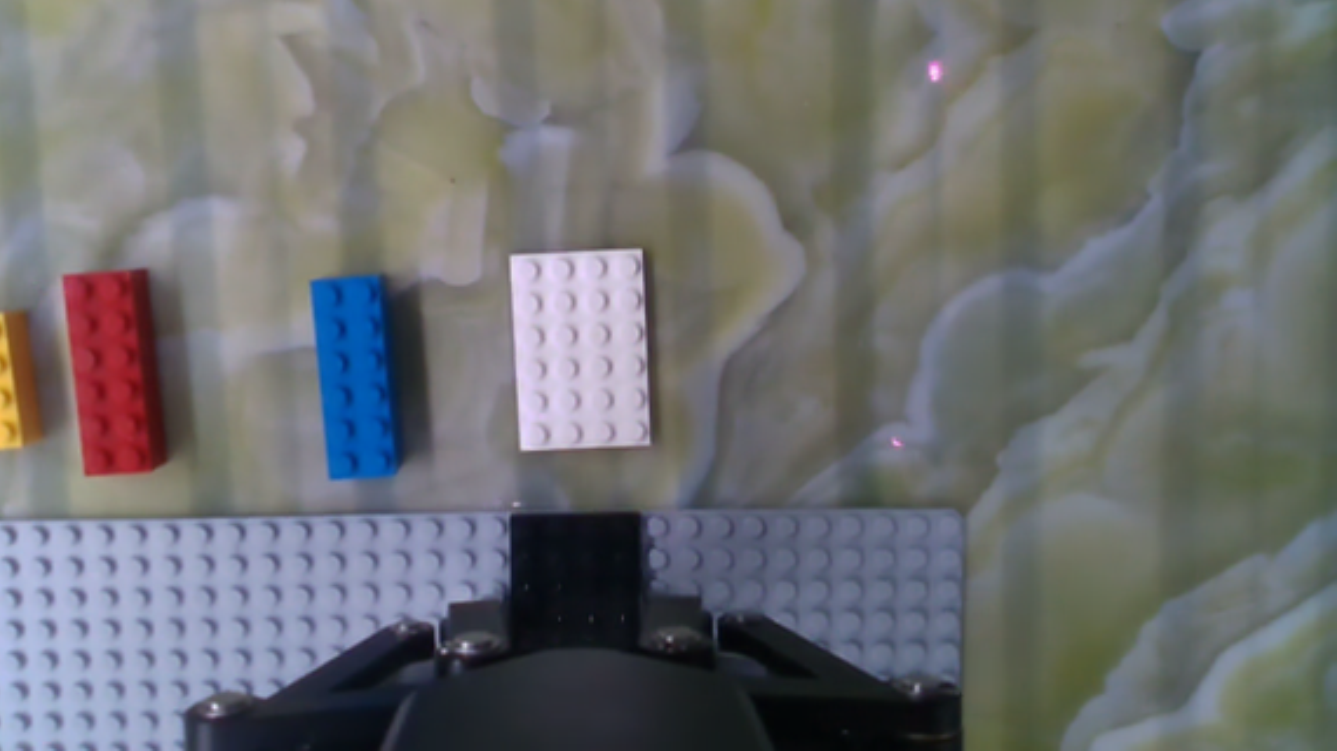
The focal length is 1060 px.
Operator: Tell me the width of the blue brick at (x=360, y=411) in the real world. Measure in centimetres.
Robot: 1.7 centimetres
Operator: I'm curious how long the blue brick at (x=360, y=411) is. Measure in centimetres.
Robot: 4.8 centimetres
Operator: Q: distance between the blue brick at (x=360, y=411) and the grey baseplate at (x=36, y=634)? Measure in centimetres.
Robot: 10.0 centimetres
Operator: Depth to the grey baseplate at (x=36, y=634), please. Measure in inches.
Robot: 10.3 inches
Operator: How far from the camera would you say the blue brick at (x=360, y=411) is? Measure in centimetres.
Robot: 25.1 centimetres
